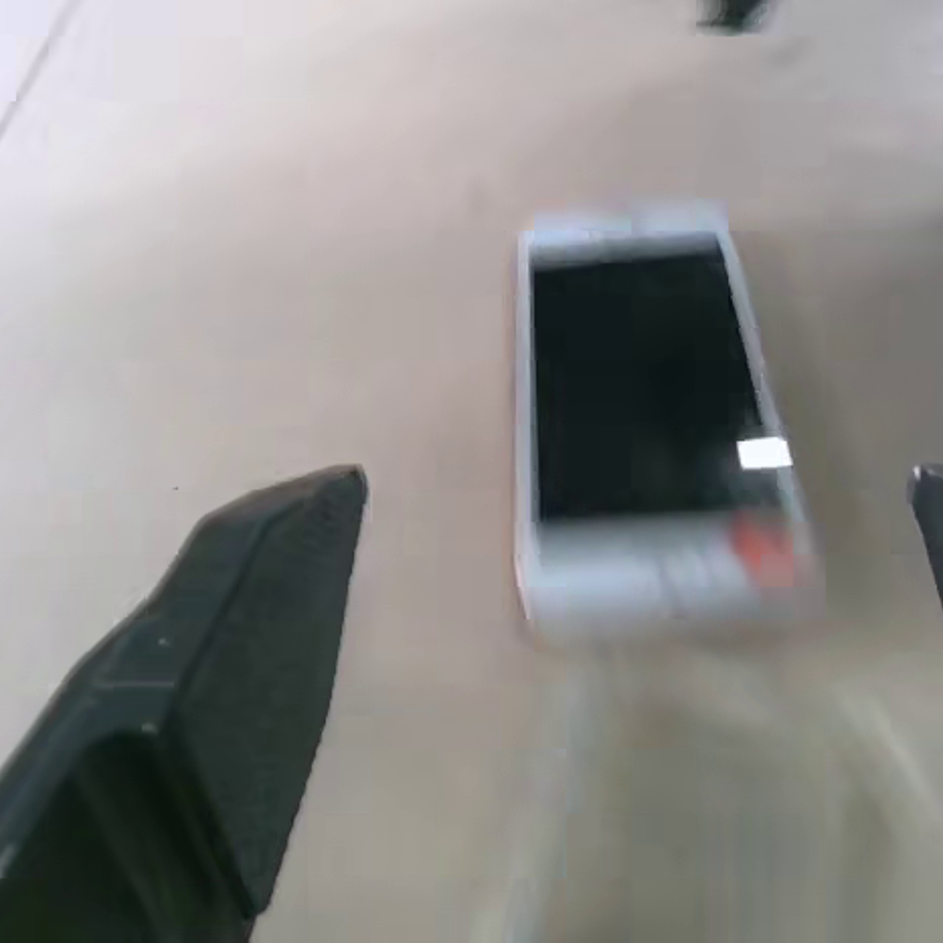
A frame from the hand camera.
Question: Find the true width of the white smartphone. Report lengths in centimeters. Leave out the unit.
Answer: 5.5

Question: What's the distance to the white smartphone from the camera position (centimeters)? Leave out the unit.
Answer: 15.6

